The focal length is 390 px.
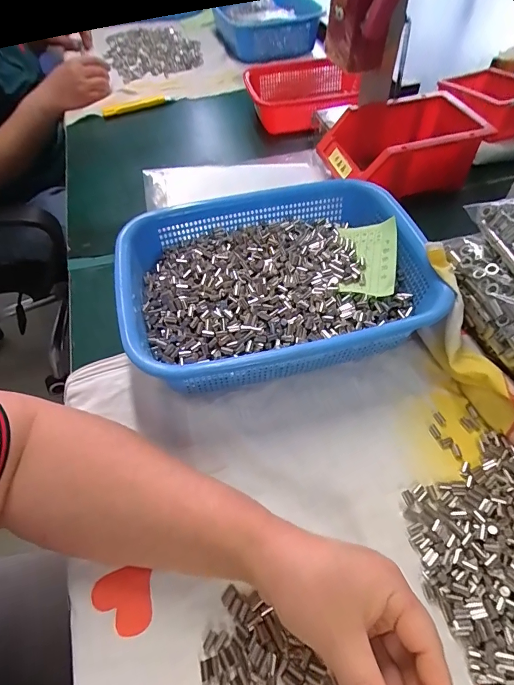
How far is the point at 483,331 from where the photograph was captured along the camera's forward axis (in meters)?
0.331

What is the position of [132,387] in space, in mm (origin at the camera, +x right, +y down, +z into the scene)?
(-115, 42, 366)

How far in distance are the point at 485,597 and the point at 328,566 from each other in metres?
0.123

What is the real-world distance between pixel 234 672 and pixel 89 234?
0.470 m

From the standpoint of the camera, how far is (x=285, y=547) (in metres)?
0.236

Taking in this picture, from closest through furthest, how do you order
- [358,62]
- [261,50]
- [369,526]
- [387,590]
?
[387,590] < [369,526] < [358,62] < [261,50]

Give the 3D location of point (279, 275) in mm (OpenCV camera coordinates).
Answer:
(22, -66, 387)

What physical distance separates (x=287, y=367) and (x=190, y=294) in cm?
11.4

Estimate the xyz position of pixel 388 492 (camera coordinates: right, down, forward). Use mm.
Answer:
(104, 119, 311)

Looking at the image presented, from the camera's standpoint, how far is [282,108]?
613 millimetres

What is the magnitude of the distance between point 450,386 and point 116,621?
32.2 cm

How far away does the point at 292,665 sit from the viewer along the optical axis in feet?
0.818

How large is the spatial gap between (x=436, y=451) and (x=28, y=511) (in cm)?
30.8

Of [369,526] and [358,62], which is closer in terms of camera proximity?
[369,526]

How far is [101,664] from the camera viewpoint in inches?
9.96

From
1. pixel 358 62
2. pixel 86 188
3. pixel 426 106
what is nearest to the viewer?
pixel 358 62

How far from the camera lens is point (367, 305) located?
1.217ft

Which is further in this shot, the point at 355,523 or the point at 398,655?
the point at 355,523

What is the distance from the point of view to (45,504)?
25.8 cm

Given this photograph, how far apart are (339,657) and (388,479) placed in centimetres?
14.0

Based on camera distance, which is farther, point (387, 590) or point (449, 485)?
point (449, 485)

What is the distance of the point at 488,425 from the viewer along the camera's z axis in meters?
0.338

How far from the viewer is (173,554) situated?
249 millimetres
